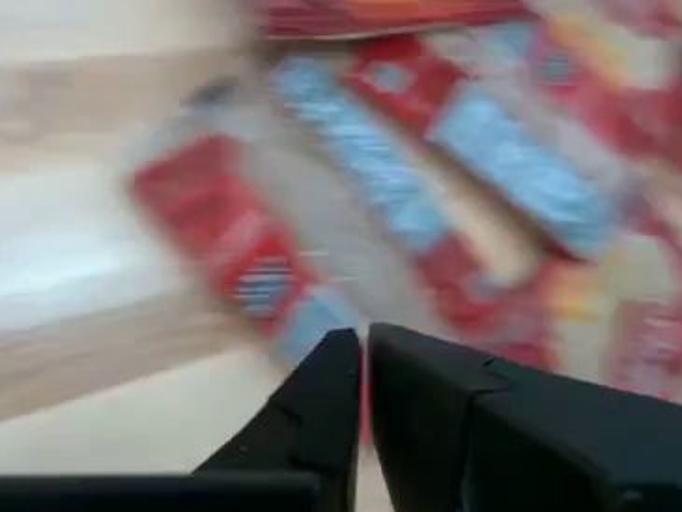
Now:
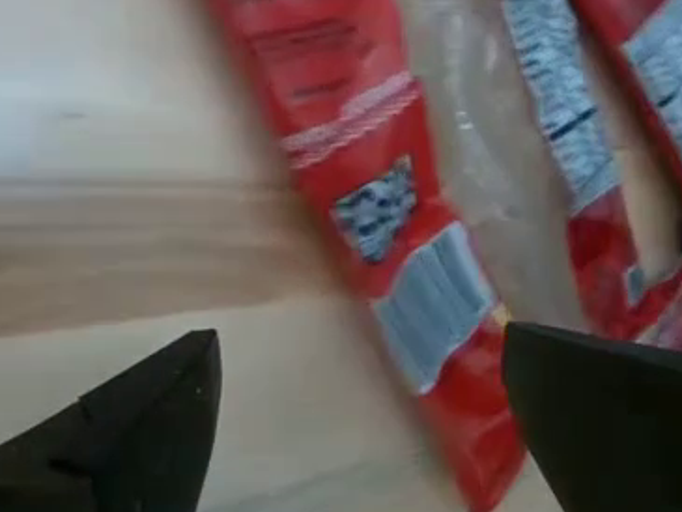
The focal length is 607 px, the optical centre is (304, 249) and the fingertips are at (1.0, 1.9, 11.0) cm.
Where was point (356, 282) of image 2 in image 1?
[264, 331]
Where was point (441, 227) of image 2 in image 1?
[311, 289]
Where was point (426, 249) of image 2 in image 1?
[304, 304]
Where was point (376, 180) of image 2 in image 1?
[256, 274]
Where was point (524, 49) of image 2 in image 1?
[344, 166]
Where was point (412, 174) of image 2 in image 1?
[282, 263]
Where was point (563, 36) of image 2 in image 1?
[379, 147]
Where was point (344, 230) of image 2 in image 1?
[247, 305]
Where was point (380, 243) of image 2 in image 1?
[271, 307]
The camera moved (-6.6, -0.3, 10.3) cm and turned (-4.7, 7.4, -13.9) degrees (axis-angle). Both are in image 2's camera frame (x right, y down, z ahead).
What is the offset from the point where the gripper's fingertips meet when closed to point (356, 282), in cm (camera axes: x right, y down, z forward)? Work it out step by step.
Match in image 1: (264, 331)
Lens distortion: small
Corrected for the turn = (264, 331) rotated by (4.7, -7.4, 13.9) degrees = (173, 261)
Disparity in x = 173 − 356 = -183 px
Pixels from centre = 173 − 304 = -131 px
Depth = (focal length × move right − pixels from centre × move ahead) ÷ disparity = (607 × (-6.6) − (-131) × 10.3) ÷ (-183) = (-4006.2 − (-1349.3)) ÷ (-183) = -2656.9 ÷ (-183) = 14.5 cm
Right of the camera = (x − centre x) × depth ÷ focal length = (356 − 304) × 14.5 ÷ 607 = 1.2 cm
Down from the camera = (y − centre y) × depth ÷ focal length = (282 − 249) × 14.5 ÷ 607 = 0.8 cm
From the fingertips = (right, down, depth) − fingertips = (1.2, 0.8, 14.5) − (1.0, 1.9, 11.0) = (0.2, -1.1, 3.5) cm
If I closed now, would that point be between the fingertips? no
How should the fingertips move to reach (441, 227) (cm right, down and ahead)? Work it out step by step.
Match in image 1: (311, 289)
Lens distortion: small
Corrected for the turn = (311, 289) rotated by (4.7, -7.4, 13.9) degrees = (229, 231)
Disparity in x = 229 − 441 = -212 px
Pixels from centre = 229 − 304 = -75 px
Depth = (focal length × move right − pixels from centre × move ahead) ÷ disparity = (607 × (-6.6) − (-75) × 10.3) ÷ (-212) = (-4006.2 − (-772.5)) ÷ (-212) = -3233.7 ÷ (-212) = 15.3 cm
Right of the camera = (x − centre x) × depth ÷ focal length = (441 − 304) × 15.3 ÷ 607 = 3.5 cm
Down from the camera = (y − centre y) × depth ÷ focal length = (227 − 249) × 15.3 ÷ 607 = -0.6 cm
From the fingertips = (right, down, depth) − fingertips = (3.5, -0.6, 15.3) − (1.0, 1.9, 11.0) = (2.5, -2.5, 4.3) cm
If I closed now, would that point be between the fingertips? no
